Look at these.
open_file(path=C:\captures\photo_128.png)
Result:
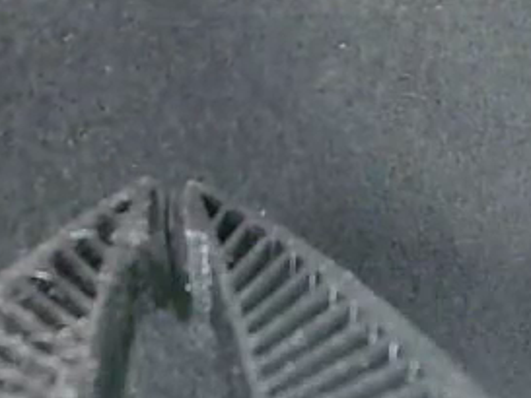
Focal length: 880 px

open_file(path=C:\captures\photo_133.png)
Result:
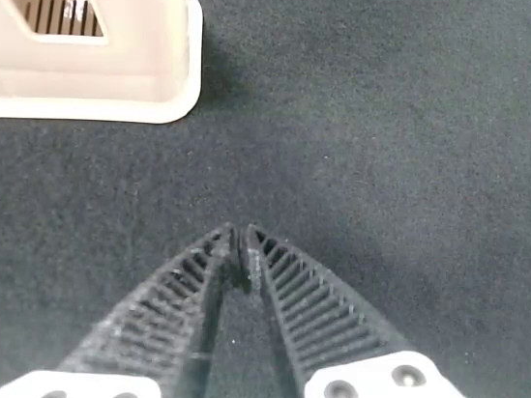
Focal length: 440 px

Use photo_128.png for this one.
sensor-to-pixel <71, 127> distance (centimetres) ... 17.3
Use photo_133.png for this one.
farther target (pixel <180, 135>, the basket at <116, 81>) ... pixel <180, 135>
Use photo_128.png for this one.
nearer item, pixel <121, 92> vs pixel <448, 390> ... pixel <448, 390>
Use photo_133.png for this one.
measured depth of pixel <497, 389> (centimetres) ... 17.2
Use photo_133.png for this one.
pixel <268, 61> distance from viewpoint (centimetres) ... 19.4
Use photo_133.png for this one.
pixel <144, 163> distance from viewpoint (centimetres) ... 17.7
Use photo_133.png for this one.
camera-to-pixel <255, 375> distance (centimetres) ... 16.4
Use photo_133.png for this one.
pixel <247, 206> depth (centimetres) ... 17.8
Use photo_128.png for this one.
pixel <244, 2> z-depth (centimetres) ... 18.4
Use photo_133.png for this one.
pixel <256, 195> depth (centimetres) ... 17.9
